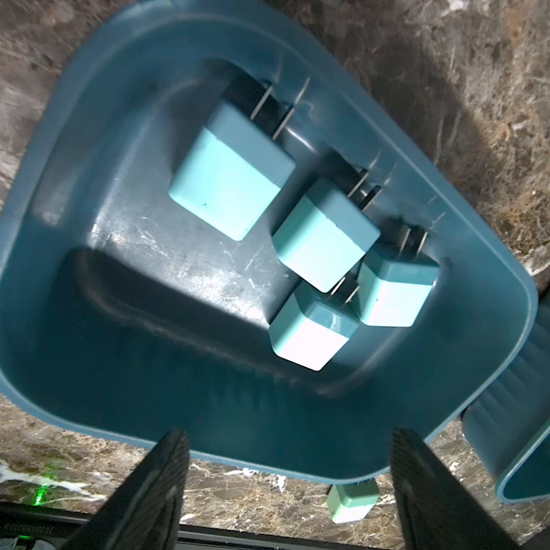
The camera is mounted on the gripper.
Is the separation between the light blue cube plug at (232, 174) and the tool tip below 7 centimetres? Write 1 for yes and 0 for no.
0

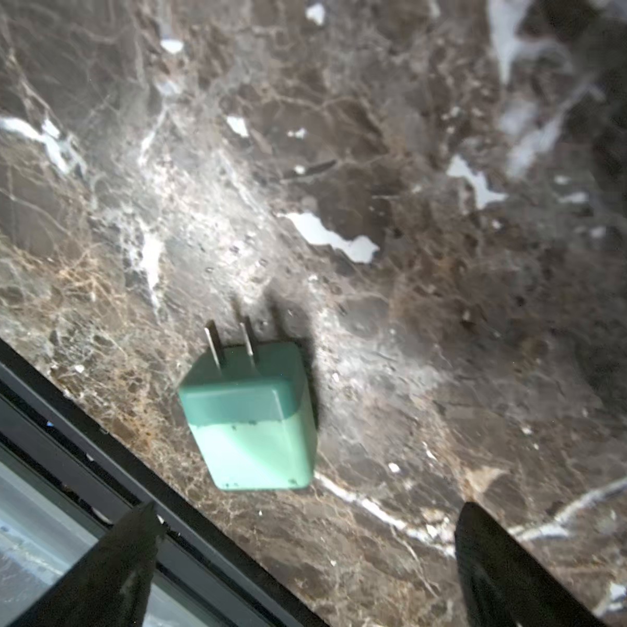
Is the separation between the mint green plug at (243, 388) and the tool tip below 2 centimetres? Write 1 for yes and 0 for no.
0

